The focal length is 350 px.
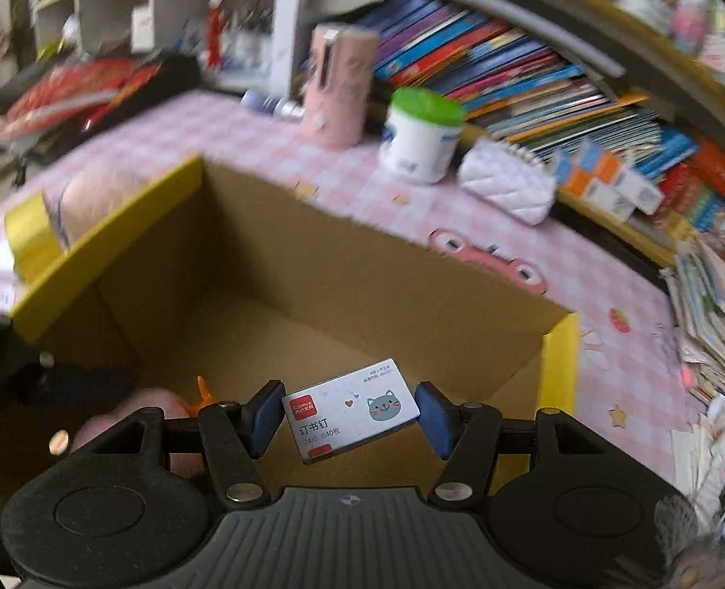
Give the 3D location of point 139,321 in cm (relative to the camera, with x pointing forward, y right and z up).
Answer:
(18.8, -13.6, -1.6)

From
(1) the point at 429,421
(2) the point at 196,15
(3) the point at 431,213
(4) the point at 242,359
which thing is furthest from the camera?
(2) the point at 196,15

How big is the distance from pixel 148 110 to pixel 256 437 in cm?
63.1

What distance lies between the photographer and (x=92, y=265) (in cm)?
14.2

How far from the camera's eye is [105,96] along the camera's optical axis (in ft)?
1.266

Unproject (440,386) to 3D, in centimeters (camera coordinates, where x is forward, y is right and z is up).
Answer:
(24.4, 5.6, -6.5)

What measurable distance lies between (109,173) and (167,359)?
175 mm

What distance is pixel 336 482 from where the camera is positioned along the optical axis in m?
0.199

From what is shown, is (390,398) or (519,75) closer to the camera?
(390,398)

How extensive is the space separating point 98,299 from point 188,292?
0.265 feet

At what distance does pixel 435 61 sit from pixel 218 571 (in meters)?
0.586

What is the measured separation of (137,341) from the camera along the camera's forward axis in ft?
0.627

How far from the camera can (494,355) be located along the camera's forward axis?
0.653 feet

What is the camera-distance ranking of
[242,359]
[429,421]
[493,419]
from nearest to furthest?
1. [493,419]
2. [429,421]
3. [242,359]

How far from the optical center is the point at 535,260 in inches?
15.11

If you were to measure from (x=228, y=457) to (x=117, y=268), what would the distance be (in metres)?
0.148

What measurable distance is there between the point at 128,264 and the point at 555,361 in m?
0.230

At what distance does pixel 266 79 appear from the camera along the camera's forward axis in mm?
612

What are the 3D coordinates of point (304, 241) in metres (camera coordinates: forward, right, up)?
(0.207, -0.034, 0.031)

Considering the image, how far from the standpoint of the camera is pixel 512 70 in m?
0.414

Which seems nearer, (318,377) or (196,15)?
(318,377)

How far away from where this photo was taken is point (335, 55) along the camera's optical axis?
1.150ft

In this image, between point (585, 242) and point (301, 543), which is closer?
point (301, 543)
